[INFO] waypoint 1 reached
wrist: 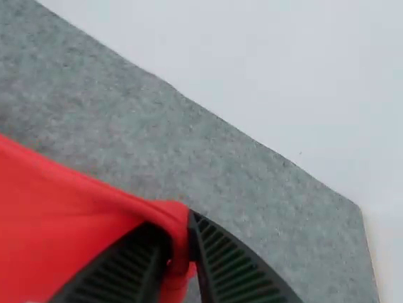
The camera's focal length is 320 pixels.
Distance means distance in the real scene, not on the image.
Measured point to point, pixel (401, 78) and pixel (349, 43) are 7.8 centimetres apart.
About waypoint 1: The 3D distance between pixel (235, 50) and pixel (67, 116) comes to 19.1 centimetres.
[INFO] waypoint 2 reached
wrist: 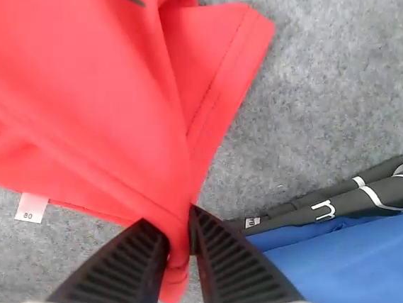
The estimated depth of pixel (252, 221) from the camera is 21.3 centimetres.
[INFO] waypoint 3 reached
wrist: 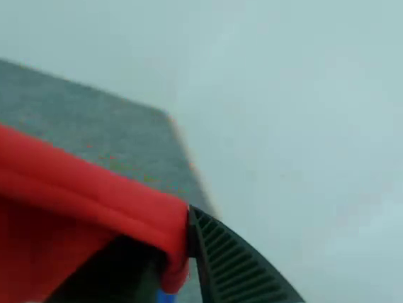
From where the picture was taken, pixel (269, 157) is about 61.0 centimetres away.
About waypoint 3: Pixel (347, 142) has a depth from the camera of 52.7 centimetres.
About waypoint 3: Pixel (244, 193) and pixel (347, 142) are 21.7 centimetres apart.
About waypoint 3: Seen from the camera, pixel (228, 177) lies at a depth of 66.6 centimetres.
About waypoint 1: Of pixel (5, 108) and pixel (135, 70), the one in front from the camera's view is pixel (5, 108).
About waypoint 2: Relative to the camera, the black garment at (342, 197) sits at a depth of 20.4 centimetres.
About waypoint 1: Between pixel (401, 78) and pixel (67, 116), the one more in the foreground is pixel (67, 116).
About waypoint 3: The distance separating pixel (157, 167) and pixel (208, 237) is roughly 51.5 centimetres.
